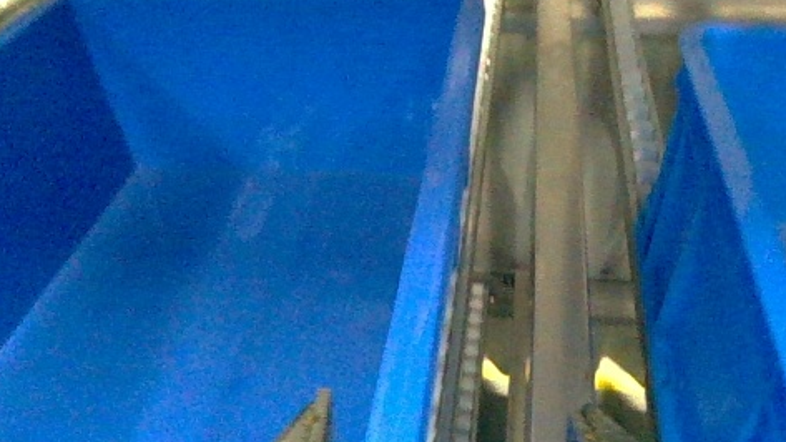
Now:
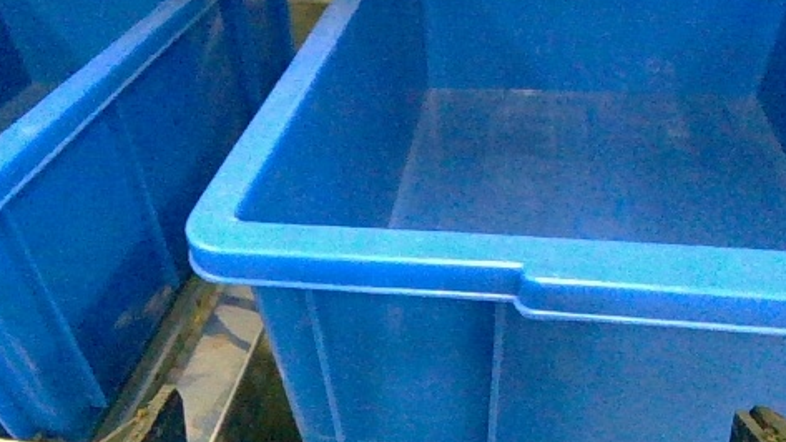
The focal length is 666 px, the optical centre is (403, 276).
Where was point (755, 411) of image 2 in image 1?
on the gripper
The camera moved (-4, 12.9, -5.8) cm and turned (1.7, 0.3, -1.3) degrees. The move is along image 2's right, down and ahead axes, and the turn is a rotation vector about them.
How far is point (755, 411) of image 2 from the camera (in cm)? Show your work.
In image 1: it moves with the camera, so can't triangulate
Estimated depth ≈ 9.7 cm
